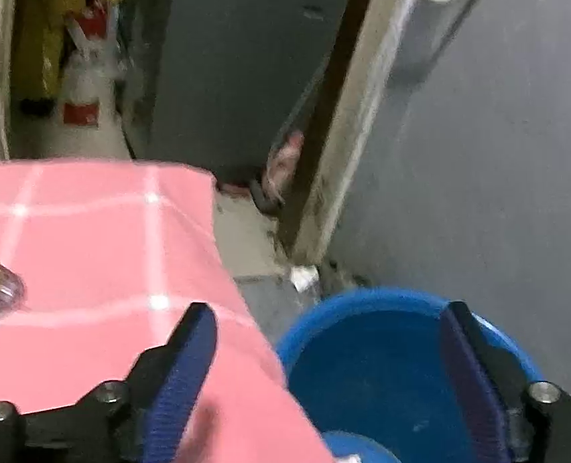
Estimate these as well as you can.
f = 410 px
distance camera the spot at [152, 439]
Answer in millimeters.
72 millimeters or so.

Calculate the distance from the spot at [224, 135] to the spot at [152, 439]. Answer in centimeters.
113.5 centimeters or so.

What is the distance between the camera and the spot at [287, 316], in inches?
Somewhere near 36.1 inches.

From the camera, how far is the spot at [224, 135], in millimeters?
Approximately 1151 millimeters.

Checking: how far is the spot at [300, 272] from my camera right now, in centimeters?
About 103.0 centimeters.

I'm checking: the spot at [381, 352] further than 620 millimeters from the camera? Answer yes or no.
No.

